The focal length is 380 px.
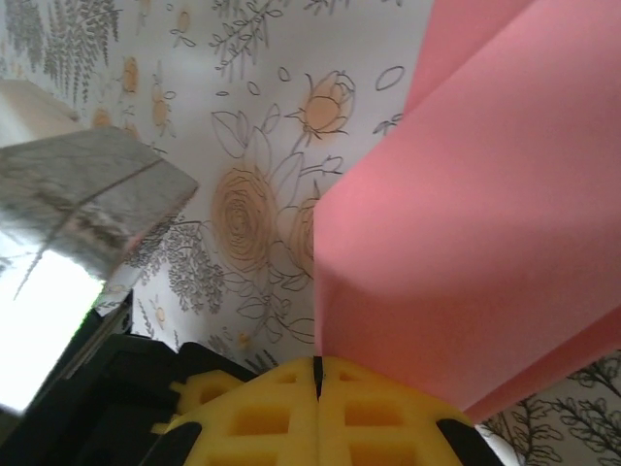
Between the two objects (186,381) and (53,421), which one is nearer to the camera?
(53,421)

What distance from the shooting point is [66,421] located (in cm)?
8.8

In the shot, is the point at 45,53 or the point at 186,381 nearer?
the point at 186,381

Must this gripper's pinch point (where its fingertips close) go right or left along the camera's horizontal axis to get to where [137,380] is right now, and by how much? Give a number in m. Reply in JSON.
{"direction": "left", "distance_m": 0.049}

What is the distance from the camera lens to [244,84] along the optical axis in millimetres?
134

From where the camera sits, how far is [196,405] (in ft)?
0.351

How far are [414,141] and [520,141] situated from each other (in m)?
0.018

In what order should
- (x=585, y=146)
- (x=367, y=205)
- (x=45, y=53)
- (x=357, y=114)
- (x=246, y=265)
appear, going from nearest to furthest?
(x=585, y=146), (x=367, y=205), (x=357, y=114), (x=246, y=265), (x=45, y=53)

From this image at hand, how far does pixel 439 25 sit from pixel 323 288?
6.5cm

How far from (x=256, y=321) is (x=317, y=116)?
3.07 inches

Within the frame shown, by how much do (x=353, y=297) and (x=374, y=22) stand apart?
0.070 m

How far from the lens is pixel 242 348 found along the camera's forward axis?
15.2 cm

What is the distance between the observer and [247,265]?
0.143 meters

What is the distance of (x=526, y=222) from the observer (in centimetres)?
6.1

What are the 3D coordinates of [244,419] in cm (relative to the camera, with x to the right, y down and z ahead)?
(-1.3, 3.4, 6.9)

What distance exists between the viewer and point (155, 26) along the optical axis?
0.174 metres

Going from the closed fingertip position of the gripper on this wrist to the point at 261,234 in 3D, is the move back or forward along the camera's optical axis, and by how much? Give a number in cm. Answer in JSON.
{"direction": "forward", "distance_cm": 4.3}

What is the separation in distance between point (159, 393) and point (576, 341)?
0.099m

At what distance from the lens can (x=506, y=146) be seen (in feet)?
0.202

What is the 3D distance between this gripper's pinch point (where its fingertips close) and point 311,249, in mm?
40

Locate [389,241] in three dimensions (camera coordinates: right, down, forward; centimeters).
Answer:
(1.5, 0.2, 7.3)

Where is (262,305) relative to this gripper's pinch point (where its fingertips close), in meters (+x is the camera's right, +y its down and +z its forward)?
(-0.020, -0.009, 0.046)

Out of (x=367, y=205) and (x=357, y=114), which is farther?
(x=357, y=114)

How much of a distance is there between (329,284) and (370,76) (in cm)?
5.6

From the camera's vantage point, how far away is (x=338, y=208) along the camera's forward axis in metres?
0.082

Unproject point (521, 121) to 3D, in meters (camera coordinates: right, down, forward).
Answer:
(0.034, -0.018, 0.060)

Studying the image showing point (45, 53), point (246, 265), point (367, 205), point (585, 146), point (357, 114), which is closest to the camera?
point (585, 146)
